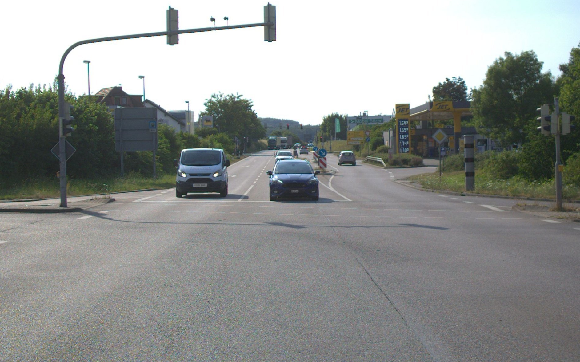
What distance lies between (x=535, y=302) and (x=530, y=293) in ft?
2.56

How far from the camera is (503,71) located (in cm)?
7188

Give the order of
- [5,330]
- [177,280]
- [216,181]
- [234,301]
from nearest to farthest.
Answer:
[5,330] < [234,301] < [177,280] < [216,181]

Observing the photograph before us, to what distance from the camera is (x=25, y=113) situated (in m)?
51.9

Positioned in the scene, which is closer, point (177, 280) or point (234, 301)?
point (234, 301)

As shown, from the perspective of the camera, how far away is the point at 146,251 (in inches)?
707

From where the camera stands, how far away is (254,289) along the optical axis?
12.6 m

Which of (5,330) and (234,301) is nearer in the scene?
(5,330)

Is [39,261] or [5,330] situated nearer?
[5,330]

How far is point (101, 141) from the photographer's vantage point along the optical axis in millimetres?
58696

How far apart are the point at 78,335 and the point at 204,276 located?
4.76 metres

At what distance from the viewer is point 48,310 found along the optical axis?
10.8 meters

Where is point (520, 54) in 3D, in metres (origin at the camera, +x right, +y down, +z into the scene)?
(16.08, -8.79, 73.70)

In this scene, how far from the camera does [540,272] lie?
14819 mm

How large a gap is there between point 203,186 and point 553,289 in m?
29.2

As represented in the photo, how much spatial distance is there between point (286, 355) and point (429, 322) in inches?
89.4

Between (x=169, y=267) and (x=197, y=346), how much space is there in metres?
6.54

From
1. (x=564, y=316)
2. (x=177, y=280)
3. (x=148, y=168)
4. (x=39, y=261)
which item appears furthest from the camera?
(x=148, y=168)

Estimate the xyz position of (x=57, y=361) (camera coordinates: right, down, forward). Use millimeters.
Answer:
(-1786, 1380, 8086)

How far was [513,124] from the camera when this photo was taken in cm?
7177

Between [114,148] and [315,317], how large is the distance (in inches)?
2177

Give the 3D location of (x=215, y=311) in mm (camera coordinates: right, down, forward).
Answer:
(-767, 1341, 10875)

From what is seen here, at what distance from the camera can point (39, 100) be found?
190 feet
